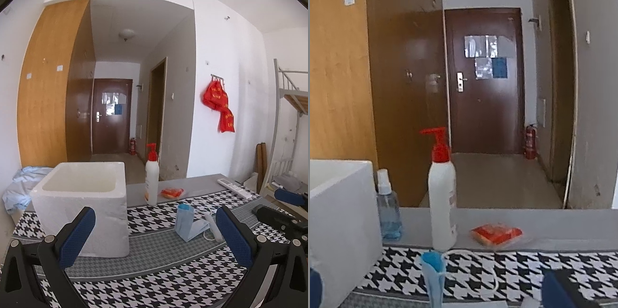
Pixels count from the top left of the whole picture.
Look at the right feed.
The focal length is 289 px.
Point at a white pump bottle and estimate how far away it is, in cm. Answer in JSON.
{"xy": [442, 204], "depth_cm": 44.2}
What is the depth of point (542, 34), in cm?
274.0
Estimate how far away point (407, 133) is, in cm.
207.8
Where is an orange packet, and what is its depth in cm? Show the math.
Position in the image: (496, 235)
Endpoints: (471, 234), (519, 236)
Size in pixels = √((519 - 471)² + (236 - 234)²) = 48 px
Real size ≈ 8.4 cm
Depth = focal length · real size / size in pixels = 289 · 8.4 / 48 = 50.6 cm
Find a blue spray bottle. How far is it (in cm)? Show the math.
Position in the image: (387, 213)
Endpoints: (384, 168), (393, 241)
Size in pixels = √((393 - 384)² + (241 - 168)²) = 74 px
Real size ≈ 13.2 cm
Depth = focal length · real size / size in pixels = 289 · 13.2 / 74 = 51.6 cm
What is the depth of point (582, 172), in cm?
177.7
